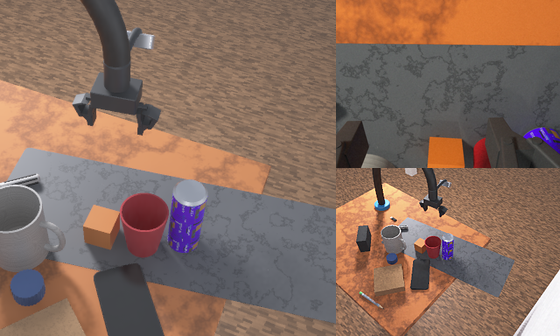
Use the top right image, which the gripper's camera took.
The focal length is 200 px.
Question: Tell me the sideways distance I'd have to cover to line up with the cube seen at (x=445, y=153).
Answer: right by 17 mm

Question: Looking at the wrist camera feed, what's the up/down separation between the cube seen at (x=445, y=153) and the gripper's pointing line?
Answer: down by 123 mm

